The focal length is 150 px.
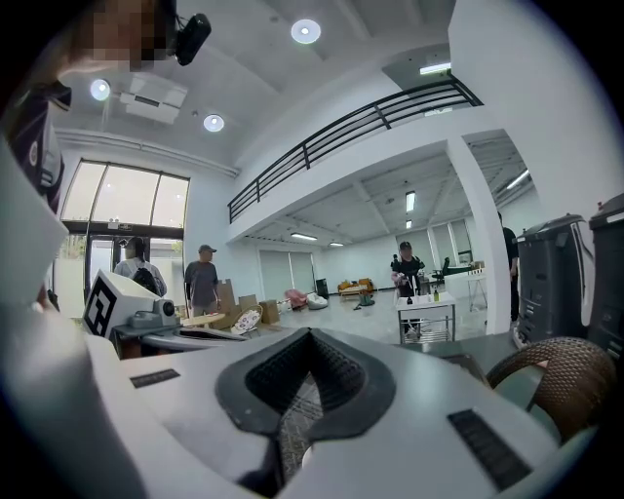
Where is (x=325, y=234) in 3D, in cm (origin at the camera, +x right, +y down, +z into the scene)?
(40.2, -70.0, 494.4)

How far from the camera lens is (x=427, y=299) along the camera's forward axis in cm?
140.4

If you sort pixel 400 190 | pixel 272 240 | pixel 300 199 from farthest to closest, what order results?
pixel 272 240 > pixel 400 190 > pixel 300 199

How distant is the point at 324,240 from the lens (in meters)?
5.71

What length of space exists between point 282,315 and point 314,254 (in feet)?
9.53

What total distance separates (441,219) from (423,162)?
390.5cm

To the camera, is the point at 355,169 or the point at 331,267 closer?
the point at 355,169

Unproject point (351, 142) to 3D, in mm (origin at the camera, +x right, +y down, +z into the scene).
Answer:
(616, -1816, 2005)

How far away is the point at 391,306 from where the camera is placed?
12.276ft

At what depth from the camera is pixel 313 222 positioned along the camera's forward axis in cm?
404.9

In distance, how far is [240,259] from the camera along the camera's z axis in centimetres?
408.2

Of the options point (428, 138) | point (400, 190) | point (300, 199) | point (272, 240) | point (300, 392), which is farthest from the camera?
point (272, 240)

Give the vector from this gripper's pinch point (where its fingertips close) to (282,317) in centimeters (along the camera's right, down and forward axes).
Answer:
(-100.3, 197.3, 443.2)

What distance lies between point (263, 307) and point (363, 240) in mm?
4631

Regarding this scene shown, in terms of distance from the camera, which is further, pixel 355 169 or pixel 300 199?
pixel 300 199

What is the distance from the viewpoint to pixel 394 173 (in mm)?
2213

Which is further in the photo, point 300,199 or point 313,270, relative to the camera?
point 313,270

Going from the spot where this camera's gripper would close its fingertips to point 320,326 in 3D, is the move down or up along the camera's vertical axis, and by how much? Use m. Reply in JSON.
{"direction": "down", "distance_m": 1.691}

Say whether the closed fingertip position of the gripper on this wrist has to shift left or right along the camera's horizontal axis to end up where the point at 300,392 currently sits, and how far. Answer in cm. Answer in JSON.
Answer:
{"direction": "left", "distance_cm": 3.6}

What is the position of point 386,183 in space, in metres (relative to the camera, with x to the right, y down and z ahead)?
(1.415, -1.381, 2.517)

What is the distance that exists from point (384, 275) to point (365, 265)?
907 millimetres

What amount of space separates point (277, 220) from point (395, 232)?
4687 mm

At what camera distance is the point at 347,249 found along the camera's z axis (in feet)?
20.38

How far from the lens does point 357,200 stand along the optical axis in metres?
3.03

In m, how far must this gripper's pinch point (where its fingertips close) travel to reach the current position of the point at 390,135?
2.34

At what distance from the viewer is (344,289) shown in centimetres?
578.9

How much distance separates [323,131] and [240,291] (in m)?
4.33
